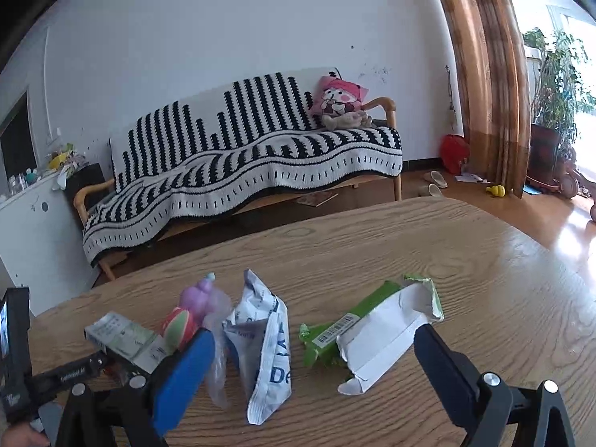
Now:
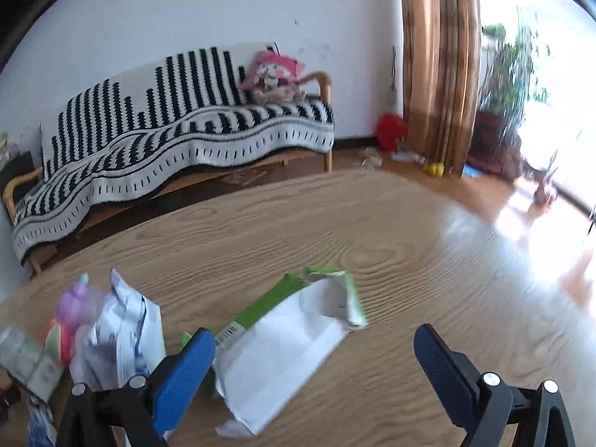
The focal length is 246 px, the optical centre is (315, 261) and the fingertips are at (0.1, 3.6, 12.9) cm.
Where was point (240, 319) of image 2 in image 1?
[355, 311]
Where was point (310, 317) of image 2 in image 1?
[406, 310]
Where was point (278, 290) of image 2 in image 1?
[382, 291]
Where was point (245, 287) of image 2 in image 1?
[349, 291]
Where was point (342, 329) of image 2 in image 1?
[427, 320]
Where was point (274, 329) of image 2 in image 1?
[381, 317]
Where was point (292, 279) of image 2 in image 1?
[392, 284]
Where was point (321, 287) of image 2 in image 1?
[413, 289]
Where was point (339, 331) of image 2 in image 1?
[425, 321]
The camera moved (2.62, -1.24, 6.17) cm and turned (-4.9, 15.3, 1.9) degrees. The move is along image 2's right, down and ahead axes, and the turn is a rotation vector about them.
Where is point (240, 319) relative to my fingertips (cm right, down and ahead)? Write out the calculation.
Match in image 1: (355, 311)
Lens distortion: too large to triangulate
Depth ~ 14.4 cm
Right of the camera ~ -4.6 cm
Down from the camera ~ 3.6 cm
Offset = (right, down, depth) - fingertips = (-4.6, 3.6, 14.4) - (0.1, 3.6, 12.9) = (-4.7, 0.0, 1.5) cm
Between the fingers? maybe
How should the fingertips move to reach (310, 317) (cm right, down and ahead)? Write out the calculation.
Match in image 1: (406, 310)
Lens distortion: too large to triangulate
Depth ~ 14.8 cm
Right of the camera = (x - centre x) * depth / focal length = (310 - 315) * 14.8 / 246 = -0.3 cm
Down from the camera = (y - centre y) * depth / focal length = (317 - 261) * 14.8 / 246 = 3.4 cm
Offset = (right, down, depth) - fingertips = (-0.3, 3.4, 14.8) - (0.1, 3.6, 12.9) = (-0.4, -0.2, 1.9) cm
Between the fingers? no
